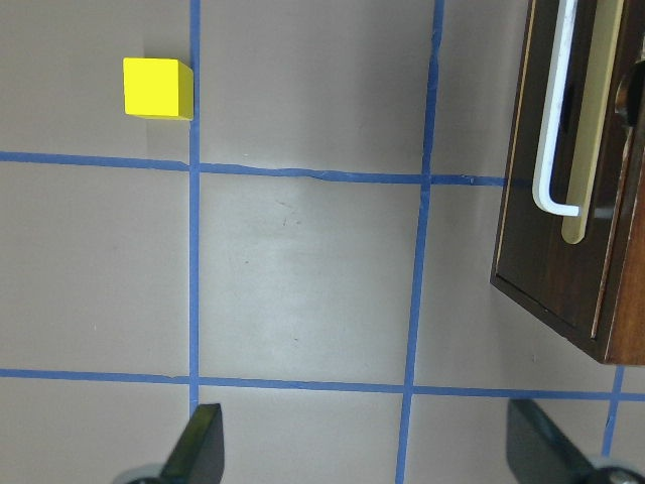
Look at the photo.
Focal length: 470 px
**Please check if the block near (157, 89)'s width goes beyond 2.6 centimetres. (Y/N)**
Y.

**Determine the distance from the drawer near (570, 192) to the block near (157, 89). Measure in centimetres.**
35.4 centimetres.

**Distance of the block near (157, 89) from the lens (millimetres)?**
418 millimetres.

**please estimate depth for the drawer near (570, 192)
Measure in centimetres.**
34.7 centimetres.

